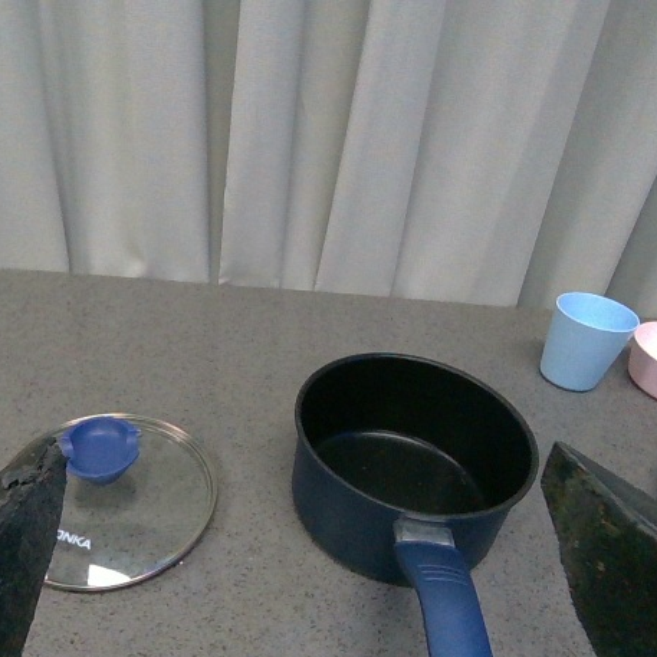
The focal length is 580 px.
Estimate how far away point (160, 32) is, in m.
0.580
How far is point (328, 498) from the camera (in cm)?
36.2
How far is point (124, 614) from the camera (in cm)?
35.7
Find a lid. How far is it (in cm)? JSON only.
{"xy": [140, 489], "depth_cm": 44.2}
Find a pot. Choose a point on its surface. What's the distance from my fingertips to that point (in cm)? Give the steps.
Where the fingertips would meet: at (304, 459), depth ≈ 10.2 cm
Pot: at (414, 456), depth ≈ 48.1 cm
Ahead = object depth - fingertip depth = 48.1 - 10.2 = 37.9 cm
Right of the fingertips ≈ 13.1 cm
Down from the fingertips ≈ 6.7 cm
Distance = √(ahead² + right² + down²) = √(37.9² + 13.1² + 6.7²) = 40.7 cm
